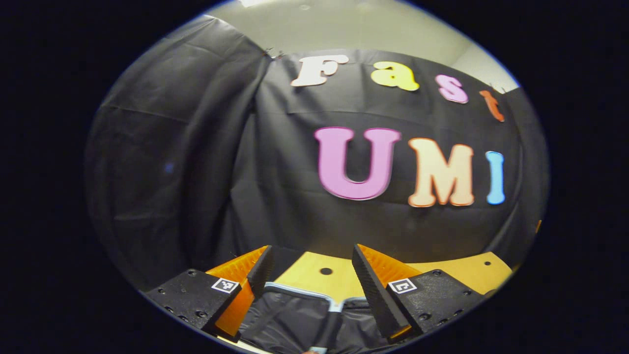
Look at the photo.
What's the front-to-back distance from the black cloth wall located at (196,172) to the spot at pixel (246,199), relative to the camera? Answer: About 17.2 centimetres
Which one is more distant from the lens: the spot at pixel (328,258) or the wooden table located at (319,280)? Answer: The spot at pixel (328,258)
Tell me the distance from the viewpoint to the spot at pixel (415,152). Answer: About 49.3 centimetres
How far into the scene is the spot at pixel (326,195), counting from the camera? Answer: About 61.4 centimetres
